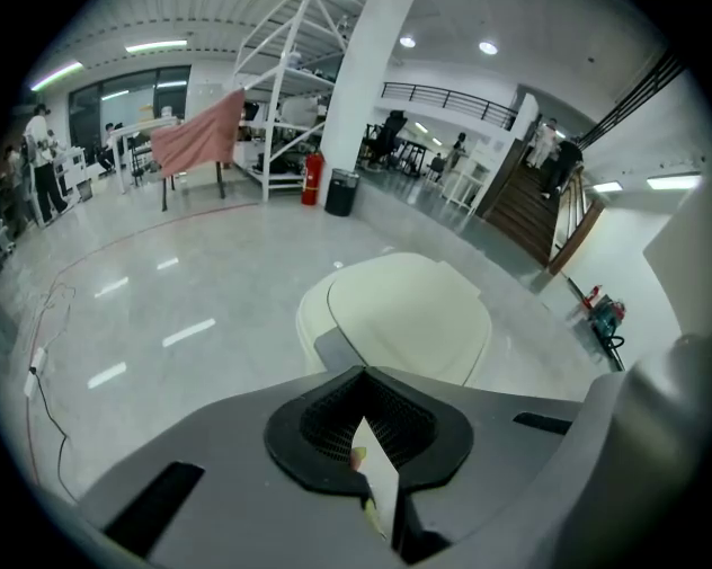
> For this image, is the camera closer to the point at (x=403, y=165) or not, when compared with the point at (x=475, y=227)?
No
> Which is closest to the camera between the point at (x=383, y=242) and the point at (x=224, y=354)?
The point at (x=224, y=354)
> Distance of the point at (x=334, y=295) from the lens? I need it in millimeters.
152 mm
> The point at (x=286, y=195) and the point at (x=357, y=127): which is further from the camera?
The point at (x=286, y=195)
